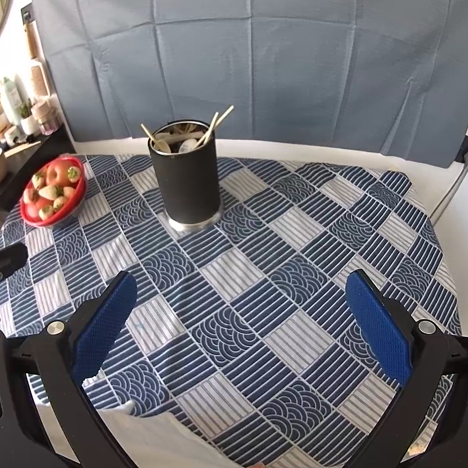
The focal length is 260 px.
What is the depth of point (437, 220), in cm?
70.0
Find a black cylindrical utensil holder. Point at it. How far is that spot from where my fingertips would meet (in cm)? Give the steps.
Where the fingertips would meet: pixel (239, 272), depth ≈ 12.9 cm
Black cylindrical utensil holder: pixel (188, 181), depth ≈ 38.9 cm
Ahead = object depth − fingertip depth = 38.9 − 12.9 = 26.0 cm
Right of the fingertips ≈ -7.6 cm
Down from the fingertips ≈ -6.4 cm
Straight-line distance = √(ahead² + right² + down²) = √(26.0² + (-7.6)² + (-6.4)²) = 27.8 cm
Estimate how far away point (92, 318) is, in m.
0.07
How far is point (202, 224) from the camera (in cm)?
46.0
